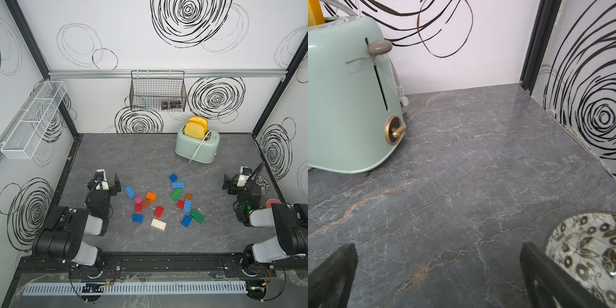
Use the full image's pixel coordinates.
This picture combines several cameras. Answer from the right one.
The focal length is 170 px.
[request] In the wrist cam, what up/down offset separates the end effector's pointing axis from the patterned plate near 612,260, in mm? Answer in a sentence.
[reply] I'd say 47 millimeters down.
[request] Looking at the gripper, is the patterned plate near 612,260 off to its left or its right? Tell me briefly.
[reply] My answer: right.
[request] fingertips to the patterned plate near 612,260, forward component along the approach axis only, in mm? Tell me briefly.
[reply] 27 millimeters.
